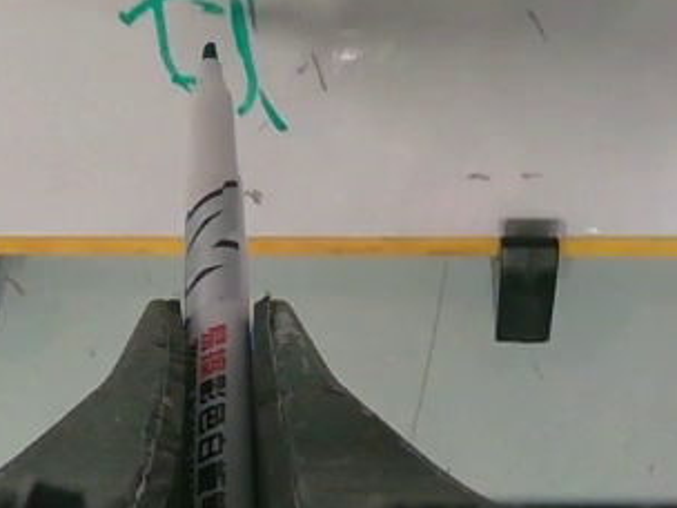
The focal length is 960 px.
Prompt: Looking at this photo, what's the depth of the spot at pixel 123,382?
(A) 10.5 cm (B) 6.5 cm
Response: A

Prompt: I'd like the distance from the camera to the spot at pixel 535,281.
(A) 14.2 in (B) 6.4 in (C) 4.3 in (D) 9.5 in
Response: D

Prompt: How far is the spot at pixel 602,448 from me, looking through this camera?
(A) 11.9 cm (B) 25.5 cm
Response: B

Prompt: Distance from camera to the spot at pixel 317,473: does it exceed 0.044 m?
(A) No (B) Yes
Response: B

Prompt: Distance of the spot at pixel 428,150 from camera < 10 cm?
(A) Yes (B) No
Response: B

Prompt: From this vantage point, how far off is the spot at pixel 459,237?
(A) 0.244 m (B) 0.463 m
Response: A

